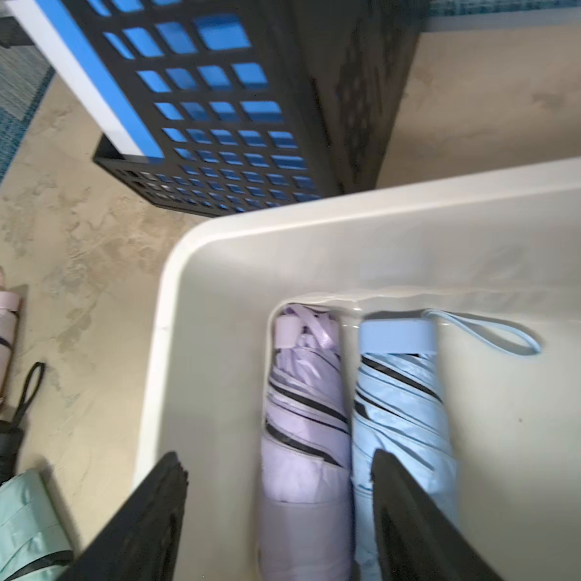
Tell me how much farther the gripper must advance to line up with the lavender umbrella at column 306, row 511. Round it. 6 cm
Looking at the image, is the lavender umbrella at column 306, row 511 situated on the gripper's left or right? Right
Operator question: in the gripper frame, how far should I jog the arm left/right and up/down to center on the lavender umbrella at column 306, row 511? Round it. Right: 2 cm and down: 12 cm
